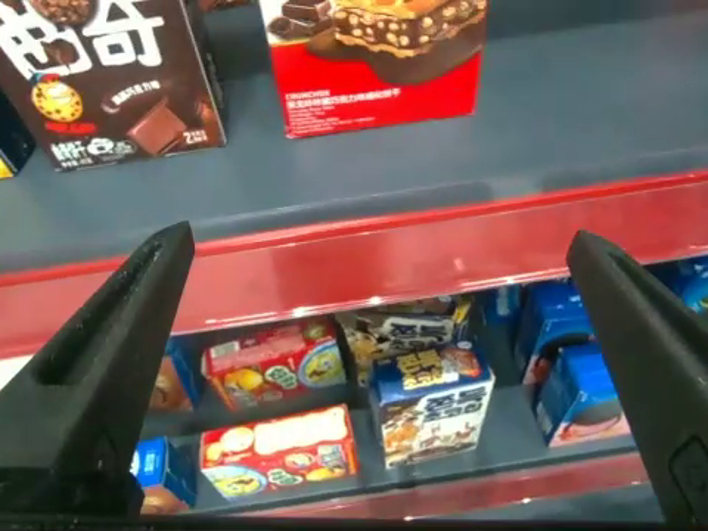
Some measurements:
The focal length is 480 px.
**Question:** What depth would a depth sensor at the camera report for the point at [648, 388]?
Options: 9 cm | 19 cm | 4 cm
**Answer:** 9 cm

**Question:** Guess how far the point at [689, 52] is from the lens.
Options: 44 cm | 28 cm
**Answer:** 28 cm

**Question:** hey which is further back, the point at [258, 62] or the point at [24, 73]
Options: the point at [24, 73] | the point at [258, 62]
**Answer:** the point at [258, 62]

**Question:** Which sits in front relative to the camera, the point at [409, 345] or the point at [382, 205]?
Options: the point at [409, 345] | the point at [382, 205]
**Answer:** the point at [382, 205]

